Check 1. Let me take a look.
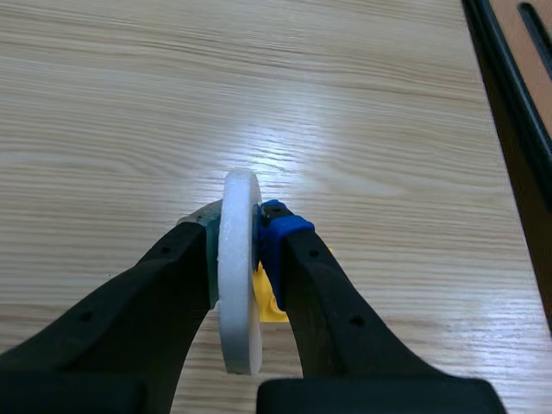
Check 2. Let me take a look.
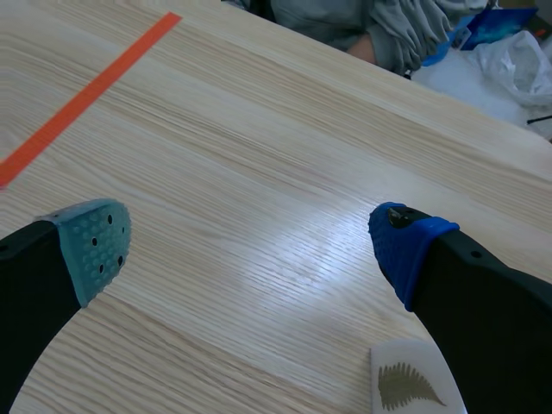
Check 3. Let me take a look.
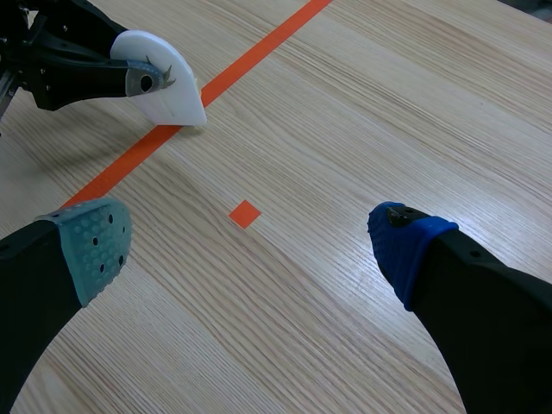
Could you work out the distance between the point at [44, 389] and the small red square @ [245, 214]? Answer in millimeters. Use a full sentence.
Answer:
Measured point to point, the point at [44, 389] and the small red square @ [245, 214] are 188mm apart.
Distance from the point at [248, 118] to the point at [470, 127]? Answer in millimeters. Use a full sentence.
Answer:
From the point at [470, 127] to the point at [248, 118] it is 217mm.
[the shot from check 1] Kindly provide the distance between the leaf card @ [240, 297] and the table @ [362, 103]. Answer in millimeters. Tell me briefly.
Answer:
Straight-line distance, the leaf card @ [240, 297] to the table @ [362, 103]: 216mm.
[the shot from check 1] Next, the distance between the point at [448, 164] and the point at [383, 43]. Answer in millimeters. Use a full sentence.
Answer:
Taking depth into account, the point at [448, 164] and the point at [383, 43] are 123mm apart.
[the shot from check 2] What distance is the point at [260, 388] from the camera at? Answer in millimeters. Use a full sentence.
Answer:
Relative to the camera, the point at [260, 388] sits at a depth of 259mm.
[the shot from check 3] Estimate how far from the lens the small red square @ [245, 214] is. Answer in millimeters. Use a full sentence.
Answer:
The range from the camera to the small red square @ [245, 214] is 287mm.
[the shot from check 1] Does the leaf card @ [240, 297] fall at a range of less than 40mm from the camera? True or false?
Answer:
False
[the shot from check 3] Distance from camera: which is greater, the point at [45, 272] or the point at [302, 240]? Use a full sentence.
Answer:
Between the point at [45, 272] and the point at [302, 240], the object deeper in the scene is the point at [302, 240].
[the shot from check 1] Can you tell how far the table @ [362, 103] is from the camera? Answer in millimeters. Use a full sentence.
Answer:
From the lens, the table @ [362, 103] is about 264mm away.
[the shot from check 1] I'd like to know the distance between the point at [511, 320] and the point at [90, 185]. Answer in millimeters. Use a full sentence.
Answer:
The distance from the point at [511, 320] to the point at [90, 185] is 280mm.
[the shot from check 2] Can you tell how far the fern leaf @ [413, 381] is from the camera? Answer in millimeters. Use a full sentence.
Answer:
The range from the camera to the fern leaf @ [413, 381] is 260mm.
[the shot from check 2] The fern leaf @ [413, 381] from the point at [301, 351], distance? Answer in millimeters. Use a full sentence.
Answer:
A string stretched from the fern leaf @ [413, 381] to the point at [301, 351] would measure 90mm.
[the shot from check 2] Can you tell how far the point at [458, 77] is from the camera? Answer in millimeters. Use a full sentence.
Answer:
The depth of the point at [458, 77] is 1265mm.
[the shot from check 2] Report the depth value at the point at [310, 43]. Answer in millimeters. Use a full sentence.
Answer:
As far as I can tell, the point at [310, 43] is 469mm from the camera.
